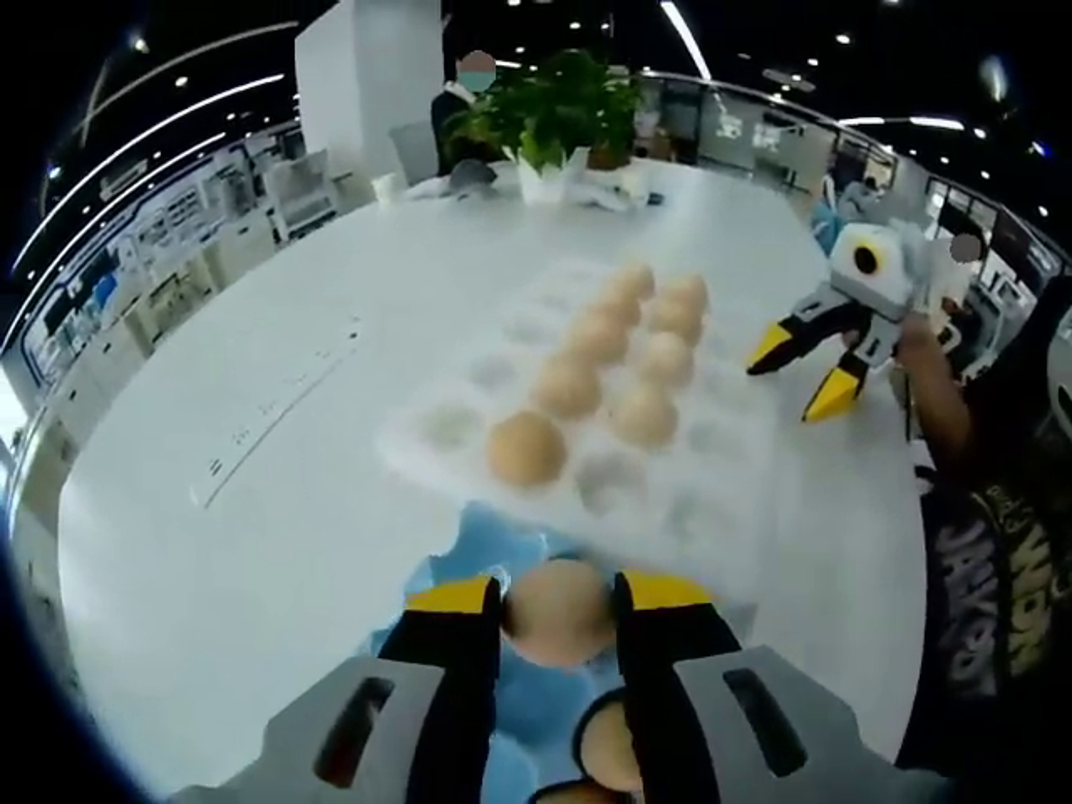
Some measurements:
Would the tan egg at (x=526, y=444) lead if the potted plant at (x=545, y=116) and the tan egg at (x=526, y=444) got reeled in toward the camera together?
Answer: yes
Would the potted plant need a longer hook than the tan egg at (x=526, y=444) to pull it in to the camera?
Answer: yes
